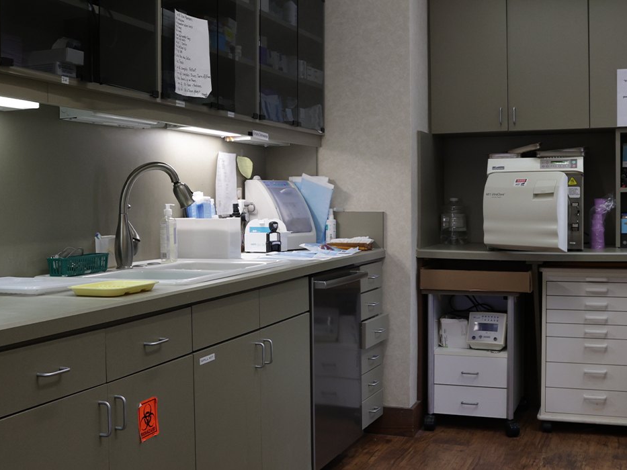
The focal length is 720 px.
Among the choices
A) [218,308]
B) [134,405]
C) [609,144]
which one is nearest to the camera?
[134,405]

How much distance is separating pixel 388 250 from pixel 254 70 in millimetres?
1192

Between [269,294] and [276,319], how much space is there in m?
0.11

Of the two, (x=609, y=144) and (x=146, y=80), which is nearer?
(x=146, y=80)

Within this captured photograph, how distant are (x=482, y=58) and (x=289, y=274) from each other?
1.98 m

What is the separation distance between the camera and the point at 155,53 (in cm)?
238

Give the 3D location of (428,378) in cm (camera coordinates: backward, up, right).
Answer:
(-371, -74, 59)

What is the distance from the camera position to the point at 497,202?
3.48 metres

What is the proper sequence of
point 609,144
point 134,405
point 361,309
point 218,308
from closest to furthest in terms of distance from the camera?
1. point 134,405
2. point 218,308
3. point 361,309
4. point 609,144

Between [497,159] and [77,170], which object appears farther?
[497,159]

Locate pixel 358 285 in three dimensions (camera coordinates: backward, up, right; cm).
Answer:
(-324, -23, 20)

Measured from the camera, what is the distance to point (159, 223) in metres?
2.95

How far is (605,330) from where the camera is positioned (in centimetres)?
350

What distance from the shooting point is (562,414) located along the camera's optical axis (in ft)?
11.8

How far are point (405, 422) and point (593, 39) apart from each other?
7.21 ft

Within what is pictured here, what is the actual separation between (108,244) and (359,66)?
173 centimetres

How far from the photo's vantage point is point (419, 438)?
358 centimetres

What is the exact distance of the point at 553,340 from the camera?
3.58 m

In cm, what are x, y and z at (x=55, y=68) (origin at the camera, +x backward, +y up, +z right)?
(-196, 46, -71)

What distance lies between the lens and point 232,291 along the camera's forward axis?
7.27ft

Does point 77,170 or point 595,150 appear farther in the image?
point 595,150

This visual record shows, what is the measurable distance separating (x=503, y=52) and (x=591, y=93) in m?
0.51

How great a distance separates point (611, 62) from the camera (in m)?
3.71
